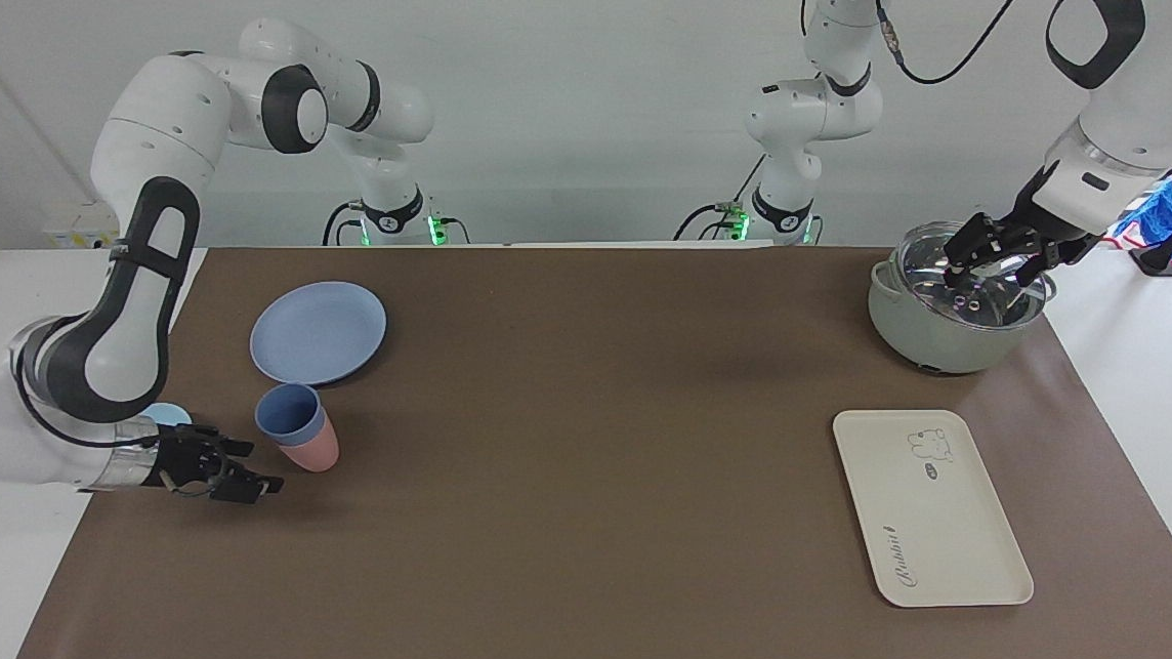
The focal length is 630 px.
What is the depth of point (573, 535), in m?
0.904
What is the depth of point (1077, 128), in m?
0.564
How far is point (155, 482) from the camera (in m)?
0.735
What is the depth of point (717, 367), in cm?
108.3
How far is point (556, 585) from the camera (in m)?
0.863
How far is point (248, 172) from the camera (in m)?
1.804
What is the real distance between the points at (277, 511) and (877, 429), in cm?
93.0
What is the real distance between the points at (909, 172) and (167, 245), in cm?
193.5
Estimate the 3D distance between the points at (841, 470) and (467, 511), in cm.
56.9
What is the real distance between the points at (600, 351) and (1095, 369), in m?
0.869
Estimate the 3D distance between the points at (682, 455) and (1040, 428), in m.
0.590
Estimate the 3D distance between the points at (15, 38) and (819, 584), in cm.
206.6
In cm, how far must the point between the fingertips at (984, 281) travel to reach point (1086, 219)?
20.4
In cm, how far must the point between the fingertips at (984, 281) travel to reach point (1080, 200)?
20.8
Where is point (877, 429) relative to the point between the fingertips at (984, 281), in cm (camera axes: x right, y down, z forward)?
-0.5, 20.1, 26.6
